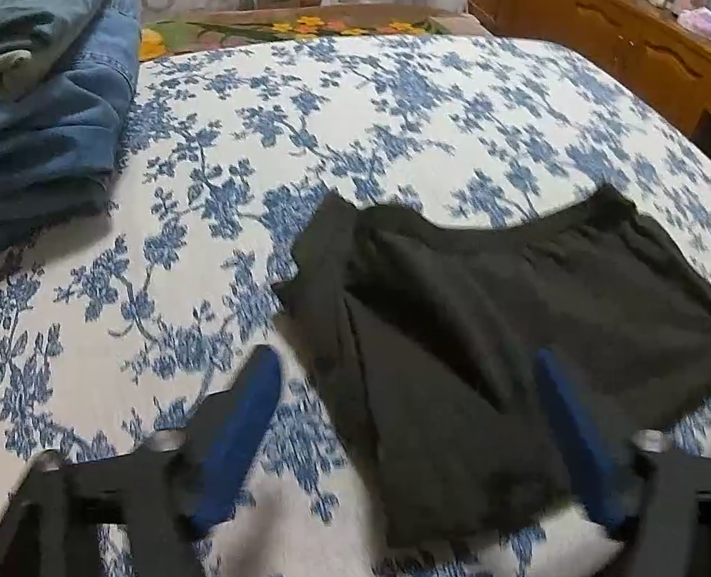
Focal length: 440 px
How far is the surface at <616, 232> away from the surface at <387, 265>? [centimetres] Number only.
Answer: 15.4
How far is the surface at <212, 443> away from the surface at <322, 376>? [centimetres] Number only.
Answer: 10.0
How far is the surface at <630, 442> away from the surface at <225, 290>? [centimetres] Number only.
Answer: 17.8
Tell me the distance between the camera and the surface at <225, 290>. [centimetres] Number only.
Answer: 20.4
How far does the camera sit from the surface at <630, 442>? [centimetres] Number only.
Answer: 7.1
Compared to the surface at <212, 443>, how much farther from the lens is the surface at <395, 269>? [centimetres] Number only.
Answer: 10.1
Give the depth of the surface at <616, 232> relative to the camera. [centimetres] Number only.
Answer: 23.1
